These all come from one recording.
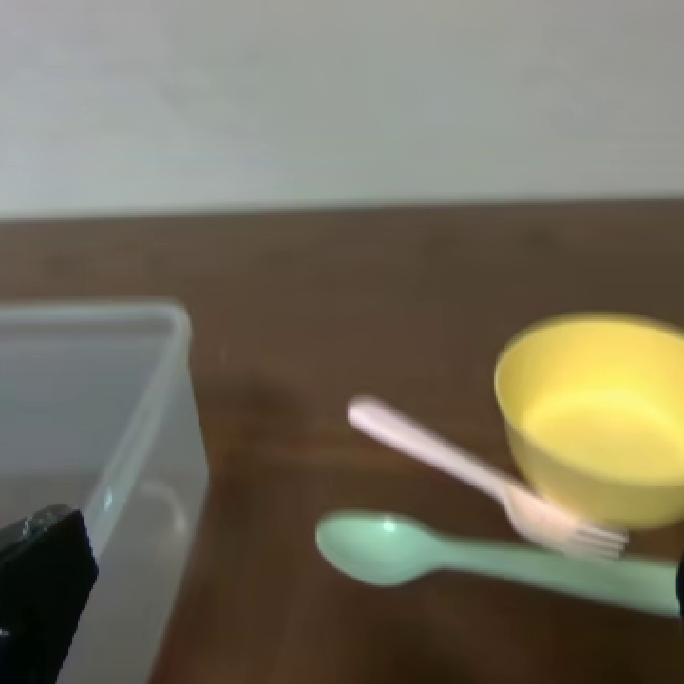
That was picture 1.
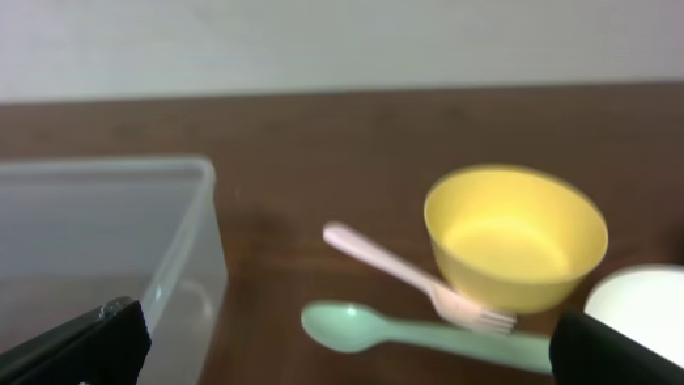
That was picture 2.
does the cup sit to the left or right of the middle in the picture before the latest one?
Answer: right
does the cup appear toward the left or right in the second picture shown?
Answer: right
